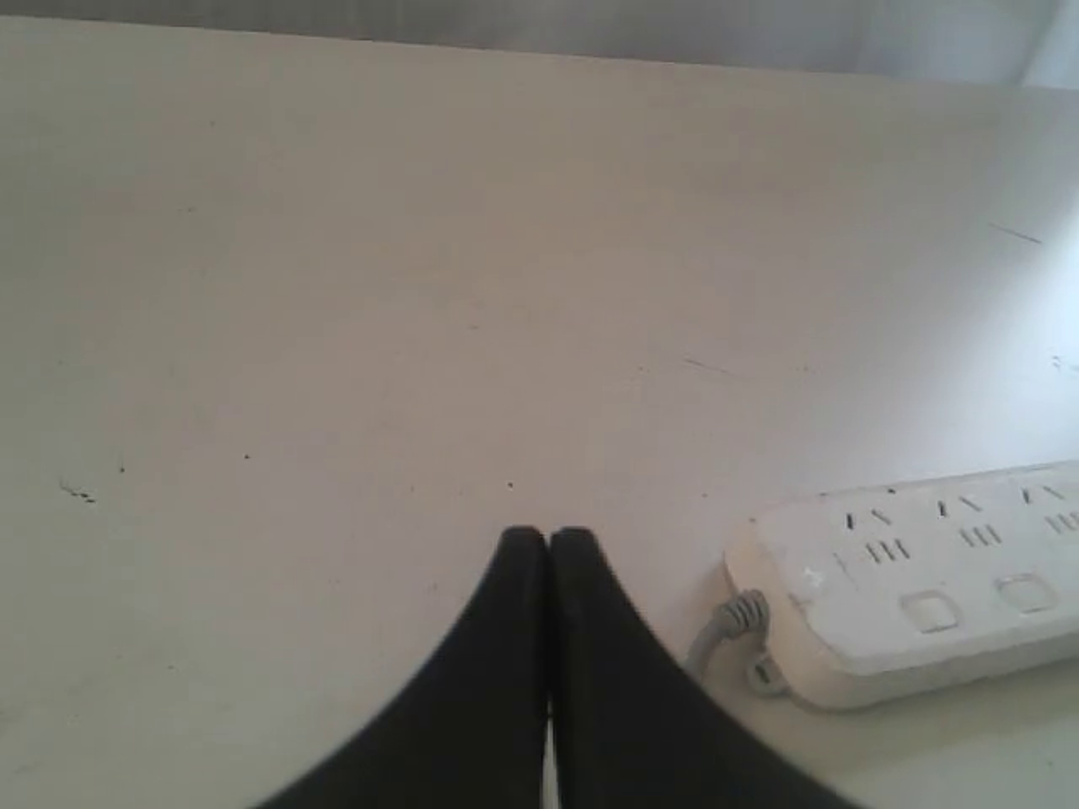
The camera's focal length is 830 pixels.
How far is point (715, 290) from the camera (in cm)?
42.9
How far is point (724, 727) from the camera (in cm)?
7.0
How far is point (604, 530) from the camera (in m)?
0.29
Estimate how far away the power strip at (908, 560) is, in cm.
26.9
